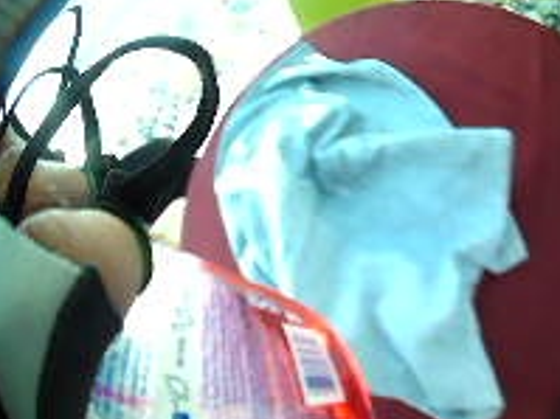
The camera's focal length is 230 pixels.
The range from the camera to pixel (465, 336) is 12.2 centimetres.
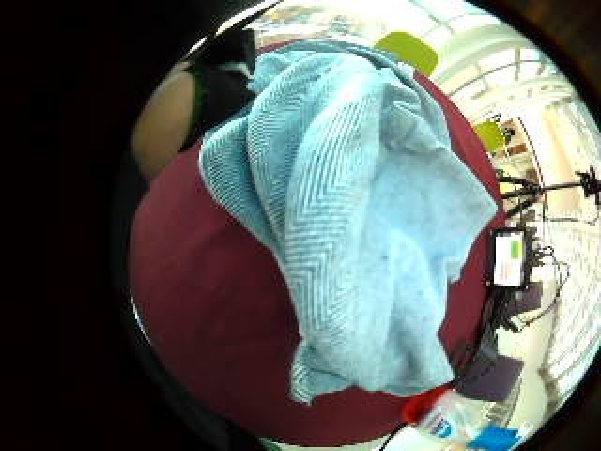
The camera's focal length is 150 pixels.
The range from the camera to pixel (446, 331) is 16.5 centimetres.
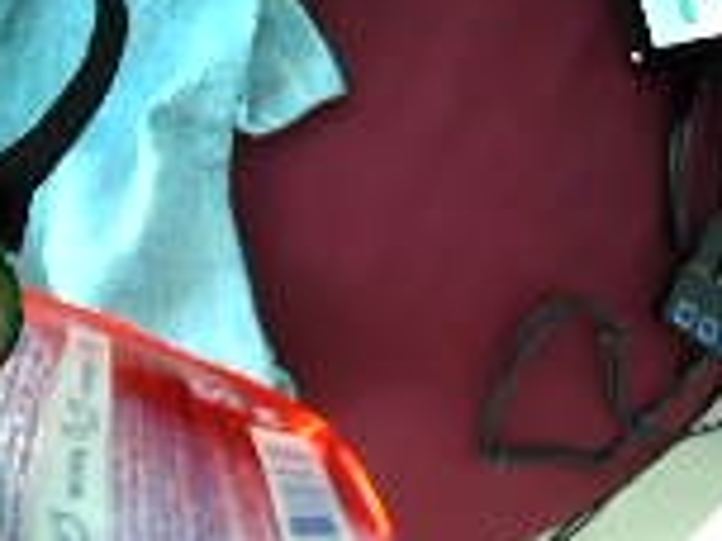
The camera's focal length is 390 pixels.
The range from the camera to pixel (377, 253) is 18.3 centimetres.
